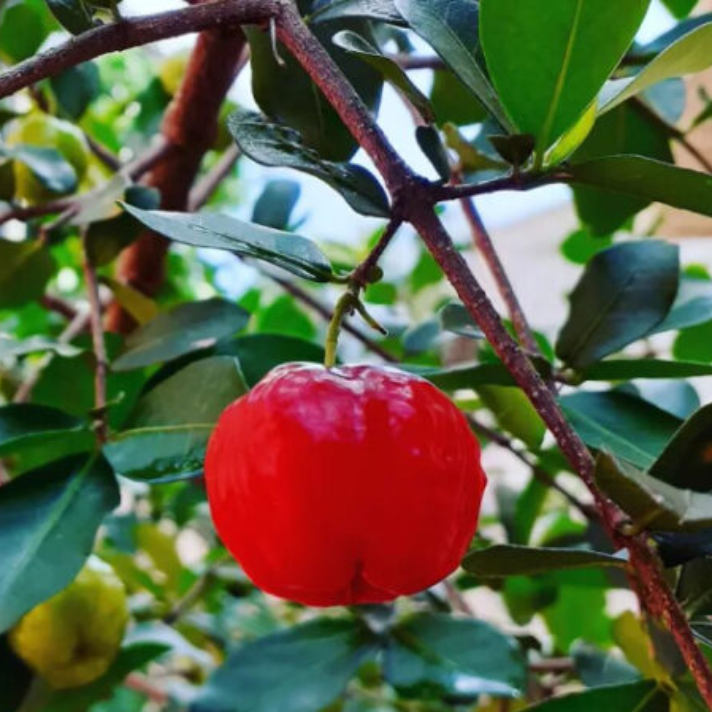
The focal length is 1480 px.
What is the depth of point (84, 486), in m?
0.16
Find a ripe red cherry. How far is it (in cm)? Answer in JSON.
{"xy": [344, 484], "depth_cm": 12.7}
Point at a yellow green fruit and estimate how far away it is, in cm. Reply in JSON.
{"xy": [75, 628], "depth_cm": 18.1}
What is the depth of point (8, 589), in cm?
14.9
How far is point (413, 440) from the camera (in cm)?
12.7
